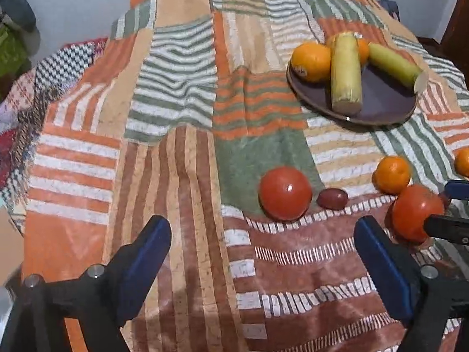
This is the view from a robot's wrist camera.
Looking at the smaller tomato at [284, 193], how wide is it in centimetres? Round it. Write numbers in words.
five centimetres
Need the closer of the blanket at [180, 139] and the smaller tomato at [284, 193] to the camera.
the smaller tomato
